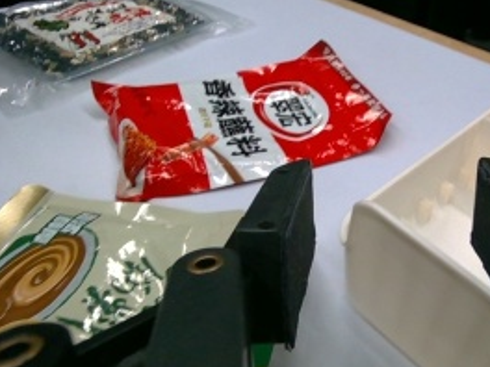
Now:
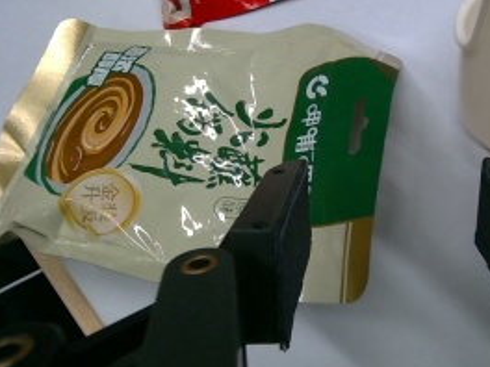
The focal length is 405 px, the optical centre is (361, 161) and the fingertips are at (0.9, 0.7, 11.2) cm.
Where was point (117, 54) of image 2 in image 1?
[69, 218]
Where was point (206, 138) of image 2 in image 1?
[134, 297]
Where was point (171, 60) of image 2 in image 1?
[117, 227]
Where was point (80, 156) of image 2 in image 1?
[8, 307]
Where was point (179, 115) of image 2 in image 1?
[113, 276]
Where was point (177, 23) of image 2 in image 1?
[129, 197]
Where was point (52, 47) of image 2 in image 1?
[7, 207]
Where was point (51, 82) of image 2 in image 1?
out of view
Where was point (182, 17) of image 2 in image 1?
[135, 193]
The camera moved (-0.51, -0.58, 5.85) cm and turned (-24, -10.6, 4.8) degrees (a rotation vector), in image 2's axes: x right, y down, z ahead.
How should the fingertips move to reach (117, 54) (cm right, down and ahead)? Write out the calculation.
Same point in image 1: (69, 218)
Lens distortion: small
Without the rotation = (69, 218) rotated by (24, 10.6, -4.8) degrees = (165, 67)
Shift in x = 165 − 117 = 48 px
Pixels from centre = 165 − 361 = -196 px
Depth = (focal length × move right − pixels from centre × move ahead) ÷ shift = (405 × (-0.51) − (-196) × 5.85) ÷ 48 = (-206.55 − (-1146.6)) ÷ 48 = 940.05 ÷ 48 = 19.6 cm
Right of the camera = (x − centre x) × depth ÷ focal length = (117 − 361) × 19.6 ÷ 405 = -11.8 cm
Down from the camera = (y − centre y) × depth ÷ focal length = (54 − 161) × 19.6 ÷ 405 = -5.2 cm
From the fingertips = (right, down, depth) − fingertips = (-11.8, -5.2, 19.6) − (0.9, 0.7, 11.2) = (-12.7, -5.9, 8.4) cm
Between the fingers? no
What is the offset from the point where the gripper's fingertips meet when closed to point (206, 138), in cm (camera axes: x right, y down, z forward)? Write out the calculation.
Same point in image 1: (134, 297)
Lens distortion: small
Without the rotation = (134, 297) rotated by (24, 10.6, -4.8) degrees = (237, 132)
Shift in x = 237 − 206 = 31 px
Pixels from centre = 237 − 361 = -124 px
Depth = (focal length × move right − pixels from centre × move ahead) ÷ shift = (405 × (-0.51) − (-124) × 5.85) ÷ 31 = (-206.55 − (-725.4)) ÷ 31 = 518.85 ÷ 31 = 16.7 cm
Right of the camera = (x − centre x) × depth ÷ focal length = (206 − 361) × 16.7 ÷ 405 = -6.4 cm
Down from the camera = (y − centre y) × depth ÷ focal length = (138 − 161) × 16.7 ÷ 405 = -0.9 cm
From the fingertips = (right, down, depth) − fingertips = (-6.4, -0.9, 16.7) − (0.9, 0.7, 11.2) = (-7.3, -1.6, 5.5) cm
Between the fingers? no
